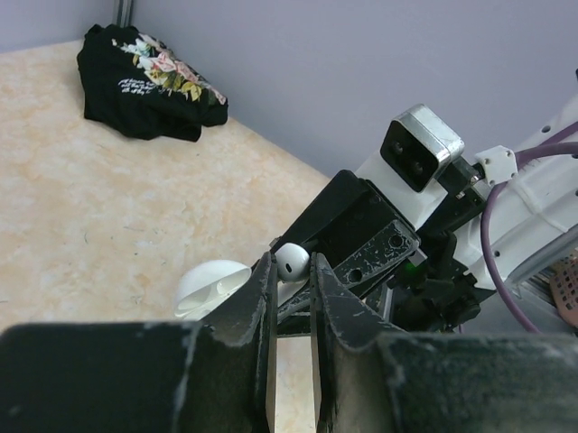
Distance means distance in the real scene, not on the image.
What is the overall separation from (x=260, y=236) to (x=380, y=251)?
0.341m

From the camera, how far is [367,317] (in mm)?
82

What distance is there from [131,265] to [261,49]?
501 millimetres

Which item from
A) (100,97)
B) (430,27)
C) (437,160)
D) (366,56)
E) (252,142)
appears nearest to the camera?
(437,160)

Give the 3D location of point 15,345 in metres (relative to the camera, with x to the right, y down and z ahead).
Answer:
(-0.026, 0.012, 0.033)

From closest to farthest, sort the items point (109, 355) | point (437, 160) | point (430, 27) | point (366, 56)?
1. point (109, 355)
2. point (437, 160)
3. point (430, 27)
4. point (366, 56)

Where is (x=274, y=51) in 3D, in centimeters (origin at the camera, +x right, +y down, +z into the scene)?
(-3.9, -32.6, 69.3)

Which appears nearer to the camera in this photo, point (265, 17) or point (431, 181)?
point (431, 181)

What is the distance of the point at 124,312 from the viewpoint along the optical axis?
373 mm

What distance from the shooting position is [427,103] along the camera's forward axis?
25.73 inches

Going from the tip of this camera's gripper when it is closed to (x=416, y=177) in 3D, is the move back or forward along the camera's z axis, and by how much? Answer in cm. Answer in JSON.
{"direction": "forward", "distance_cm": 7.3}

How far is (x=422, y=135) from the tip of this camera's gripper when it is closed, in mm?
113

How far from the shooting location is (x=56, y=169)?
1.501 feet

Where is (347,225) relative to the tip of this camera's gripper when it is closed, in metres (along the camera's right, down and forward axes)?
(0.036, -0.014, 0.092)

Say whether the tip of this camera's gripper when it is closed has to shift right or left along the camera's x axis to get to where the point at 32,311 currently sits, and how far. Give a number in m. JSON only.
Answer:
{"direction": "left", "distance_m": 0.252}

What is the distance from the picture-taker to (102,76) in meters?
0.555

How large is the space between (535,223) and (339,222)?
0.845ft

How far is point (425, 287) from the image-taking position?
1.111 feet

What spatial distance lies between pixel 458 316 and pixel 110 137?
56.0 centimetres

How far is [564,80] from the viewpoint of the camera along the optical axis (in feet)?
1.884

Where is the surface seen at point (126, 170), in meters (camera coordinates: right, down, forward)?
(-0.243, -0.068, 0.511)

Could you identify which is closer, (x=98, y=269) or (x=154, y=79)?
(x=98, y=269)

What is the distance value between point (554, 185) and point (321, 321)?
32.0 cm

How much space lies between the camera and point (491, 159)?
0.209 metres

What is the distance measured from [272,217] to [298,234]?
1.167 ft

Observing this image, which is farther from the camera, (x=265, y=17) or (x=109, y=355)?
(x=265, y=17)

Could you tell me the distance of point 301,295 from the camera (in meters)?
0.207
